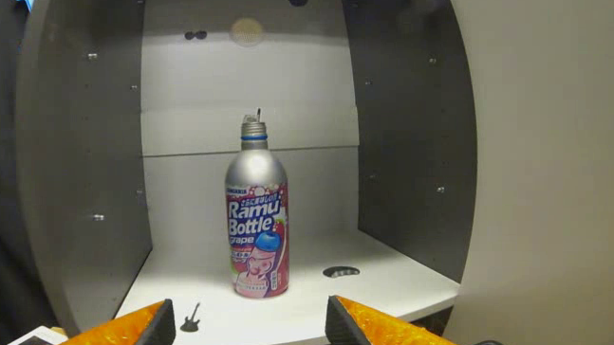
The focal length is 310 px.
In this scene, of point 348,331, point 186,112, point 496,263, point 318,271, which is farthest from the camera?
point 186,112

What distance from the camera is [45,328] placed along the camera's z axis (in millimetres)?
368

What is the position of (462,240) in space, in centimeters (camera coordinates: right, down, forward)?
(16.3, 7.7, 27.7)

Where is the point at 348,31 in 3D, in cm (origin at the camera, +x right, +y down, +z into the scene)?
(8.5, -28.6, 49.3)

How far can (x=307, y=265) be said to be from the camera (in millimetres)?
366

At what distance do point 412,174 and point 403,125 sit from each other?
73 millimetres

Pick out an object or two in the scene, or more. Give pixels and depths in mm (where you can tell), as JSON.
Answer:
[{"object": "cabinet door", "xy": [562, 140]}, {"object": "open grey cabinet", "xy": [78, 140], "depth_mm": 190}, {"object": "silver bottle", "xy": [256, 215], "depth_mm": 280}]

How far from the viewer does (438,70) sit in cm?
29.5

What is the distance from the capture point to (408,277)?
30.3 centimetres

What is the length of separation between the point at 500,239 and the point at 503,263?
0.02 meters

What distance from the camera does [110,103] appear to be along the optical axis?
0.27 meters

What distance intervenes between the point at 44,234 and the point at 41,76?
116 mm

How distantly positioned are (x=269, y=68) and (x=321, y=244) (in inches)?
12.67

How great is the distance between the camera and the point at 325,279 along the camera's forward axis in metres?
0.32

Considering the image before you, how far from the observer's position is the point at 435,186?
1.071ft

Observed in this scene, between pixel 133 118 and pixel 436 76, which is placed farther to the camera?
pixel 133 118

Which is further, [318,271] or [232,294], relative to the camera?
[318,271]

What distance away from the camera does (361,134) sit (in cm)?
50.1
